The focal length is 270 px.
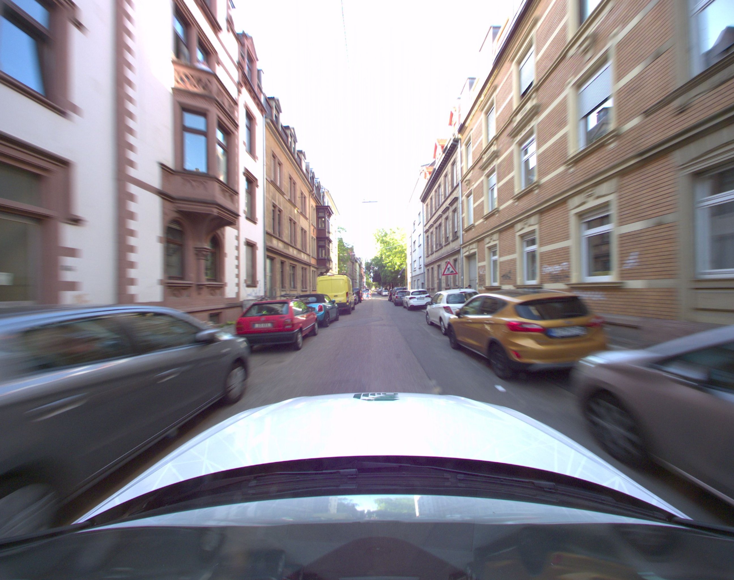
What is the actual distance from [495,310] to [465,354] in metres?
1.79

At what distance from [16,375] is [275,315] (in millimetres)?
5261

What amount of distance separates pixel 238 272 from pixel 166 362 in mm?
11079

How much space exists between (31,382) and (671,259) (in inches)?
348

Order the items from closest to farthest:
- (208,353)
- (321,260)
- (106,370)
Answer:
(106,370) < (208,353) < (321,260)

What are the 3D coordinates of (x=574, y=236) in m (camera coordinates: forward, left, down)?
(7.98, -5.88, -1.49)

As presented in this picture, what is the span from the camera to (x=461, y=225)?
17.9 meters

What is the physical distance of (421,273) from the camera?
110ft

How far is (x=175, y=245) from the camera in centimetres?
923

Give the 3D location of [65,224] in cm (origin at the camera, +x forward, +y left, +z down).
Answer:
(555, 619, -128)

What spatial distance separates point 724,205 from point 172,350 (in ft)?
29.6

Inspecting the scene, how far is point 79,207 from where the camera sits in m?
5.82

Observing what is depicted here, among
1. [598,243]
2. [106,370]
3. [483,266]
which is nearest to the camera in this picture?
[106,370]

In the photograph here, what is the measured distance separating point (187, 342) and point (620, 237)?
882 centimetres

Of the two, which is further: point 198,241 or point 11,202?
point 198,241

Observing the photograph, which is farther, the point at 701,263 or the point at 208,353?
the point at 701,263

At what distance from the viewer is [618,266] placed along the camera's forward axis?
6.59 meters

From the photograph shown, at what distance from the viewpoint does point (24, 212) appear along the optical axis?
16.1 ft

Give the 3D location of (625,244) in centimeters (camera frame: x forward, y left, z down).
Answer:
(636, -586, -100)

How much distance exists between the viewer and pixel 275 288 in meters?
17.4

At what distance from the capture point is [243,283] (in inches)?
525

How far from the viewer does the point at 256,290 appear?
47.8 ft

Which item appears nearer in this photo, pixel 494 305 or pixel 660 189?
pixel 494 305
